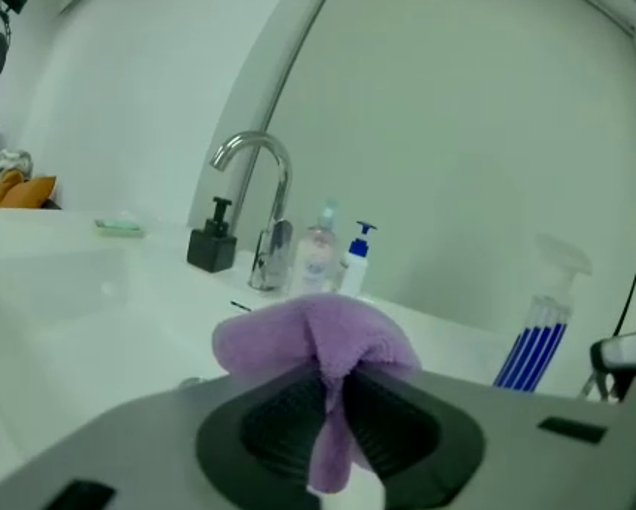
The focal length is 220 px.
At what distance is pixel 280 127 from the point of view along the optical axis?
2.088ft

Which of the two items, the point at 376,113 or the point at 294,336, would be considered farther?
the point at 376,113

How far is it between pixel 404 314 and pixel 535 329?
229mm

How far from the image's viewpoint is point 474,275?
56.5 cm

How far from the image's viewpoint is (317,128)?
61.6 cm

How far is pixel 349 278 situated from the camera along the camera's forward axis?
34.8 centimetres

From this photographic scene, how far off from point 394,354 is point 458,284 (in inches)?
23.96

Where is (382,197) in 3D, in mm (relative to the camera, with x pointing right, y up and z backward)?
(181, 164, -600)

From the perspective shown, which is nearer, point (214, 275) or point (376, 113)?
point (214, 275)

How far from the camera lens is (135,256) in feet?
1.352

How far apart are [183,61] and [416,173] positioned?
31.33 inches

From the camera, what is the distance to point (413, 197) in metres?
0.582

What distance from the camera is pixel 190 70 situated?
0.503m

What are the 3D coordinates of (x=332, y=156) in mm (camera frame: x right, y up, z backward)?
(38, 286, -616)

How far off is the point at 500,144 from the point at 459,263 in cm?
39.3

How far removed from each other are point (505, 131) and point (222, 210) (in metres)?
0.819

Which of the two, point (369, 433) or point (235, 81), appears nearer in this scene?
point (369, 433)

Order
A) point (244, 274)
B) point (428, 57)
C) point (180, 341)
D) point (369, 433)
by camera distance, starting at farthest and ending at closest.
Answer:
point (428, 57)
point (244, 274)
point (180, 341)
point (369, 433)

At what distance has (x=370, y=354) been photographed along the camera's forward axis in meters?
0.097

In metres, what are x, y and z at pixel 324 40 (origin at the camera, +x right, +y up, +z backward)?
(0.007, 0.727, -0.582)

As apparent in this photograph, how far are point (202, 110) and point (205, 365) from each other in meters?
0.593

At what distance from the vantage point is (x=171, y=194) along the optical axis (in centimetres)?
53.2

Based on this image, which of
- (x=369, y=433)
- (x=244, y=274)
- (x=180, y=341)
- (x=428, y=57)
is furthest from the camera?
(x=428, y=57)
